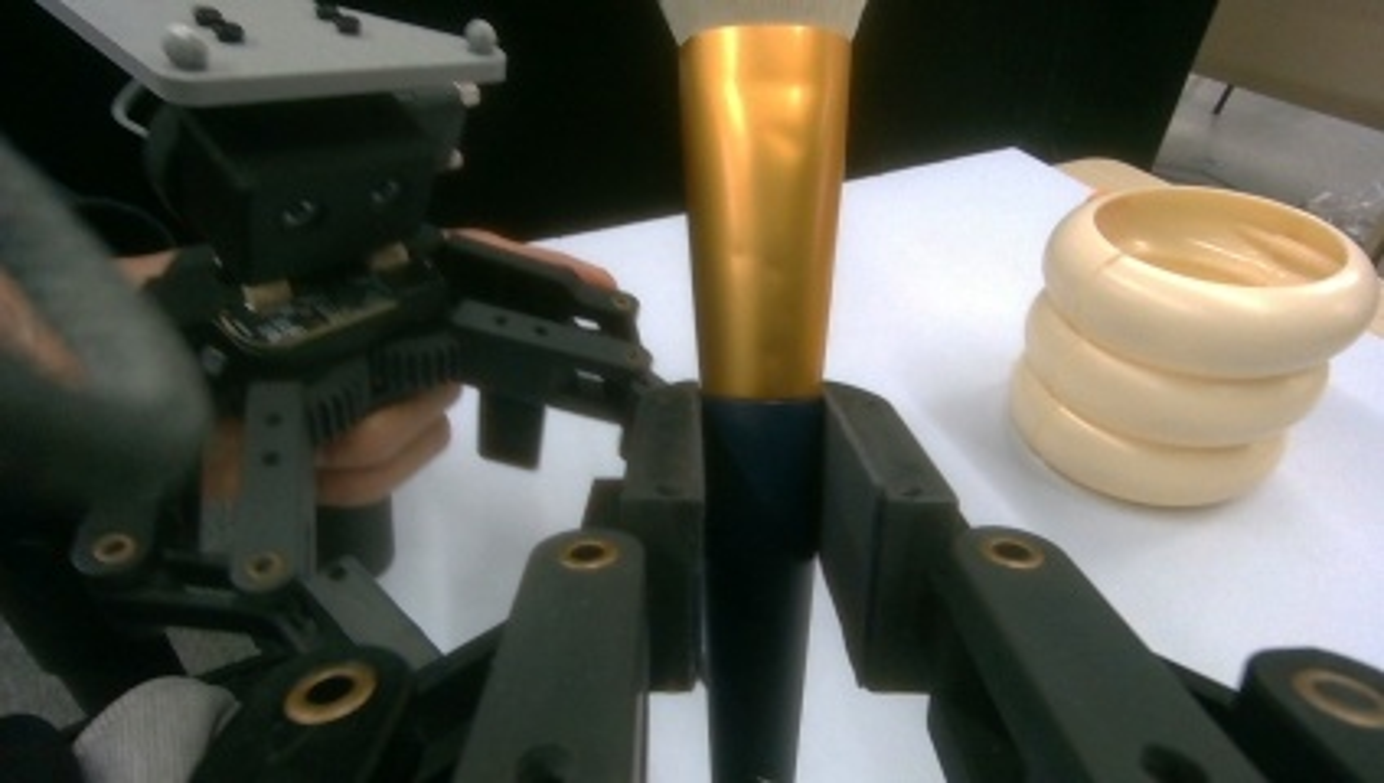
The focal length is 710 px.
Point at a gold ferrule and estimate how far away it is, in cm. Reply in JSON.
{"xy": [765, 73], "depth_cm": 7.4}
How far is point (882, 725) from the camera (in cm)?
22.3
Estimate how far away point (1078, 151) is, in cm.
116.0
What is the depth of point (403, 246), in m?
0.17
